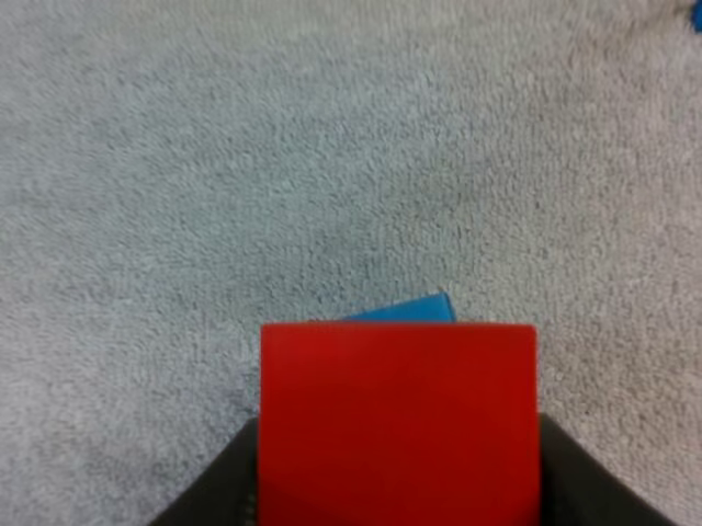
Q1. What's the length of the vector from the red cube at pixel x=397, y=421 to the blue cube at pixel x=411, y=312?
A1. Roughly 7.9 centimetres.

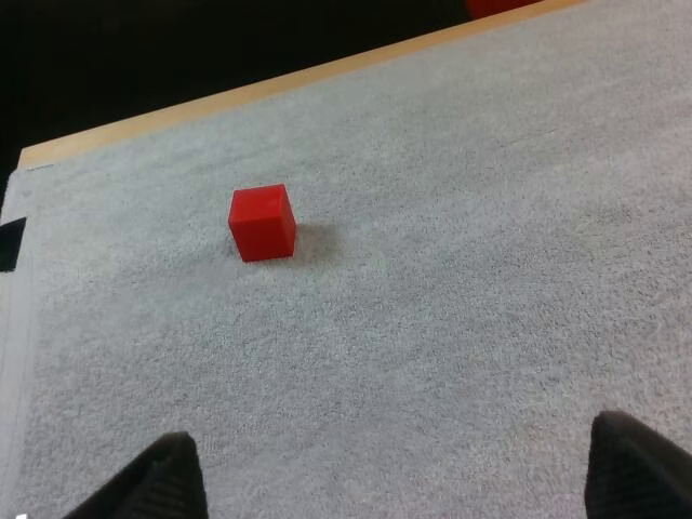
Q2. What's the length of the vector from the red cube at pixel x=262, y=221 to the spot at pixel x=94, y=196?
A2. Roughly 20.5 centimetres.

